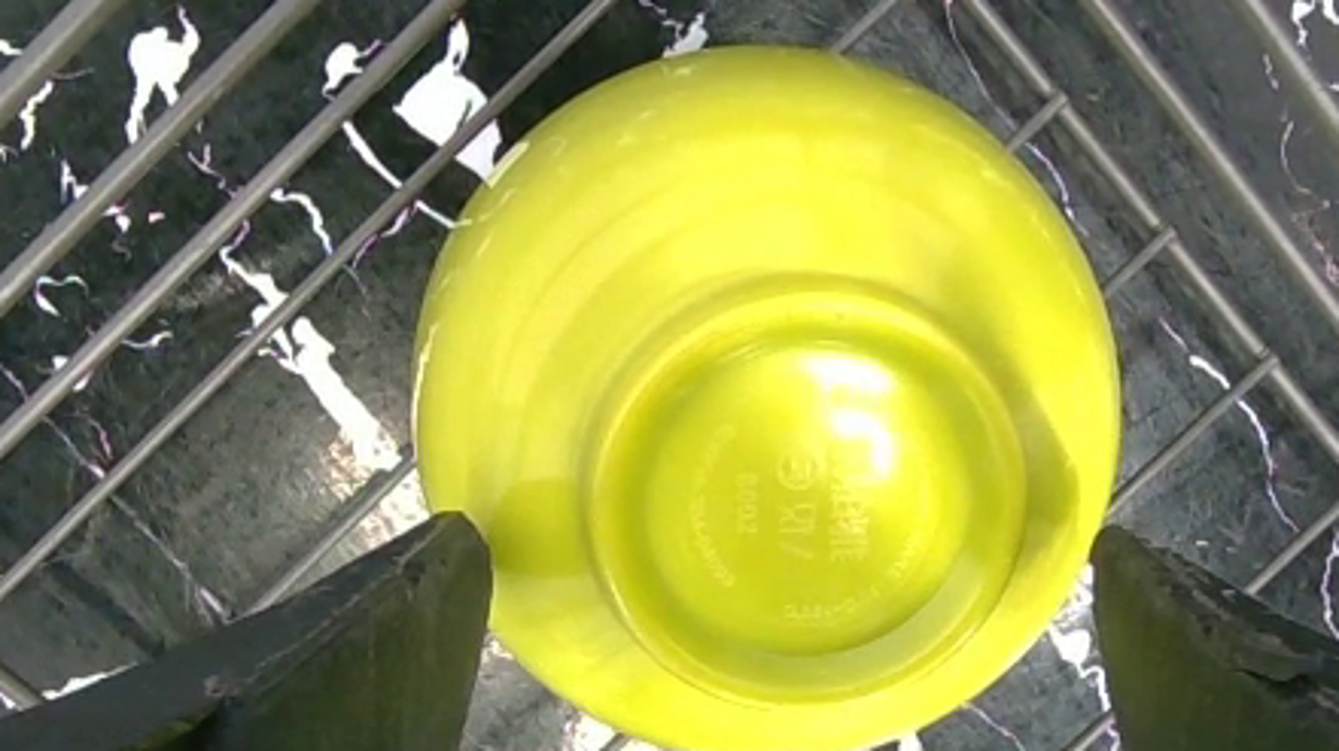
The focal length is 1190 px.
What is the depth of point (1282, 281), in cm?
23.0
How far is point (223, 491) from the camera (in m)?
0.213
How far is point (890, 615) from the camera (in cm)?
14.2
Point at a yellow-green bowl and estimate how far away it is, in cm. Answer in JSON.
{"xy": [768, 360], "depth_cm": 13.3}
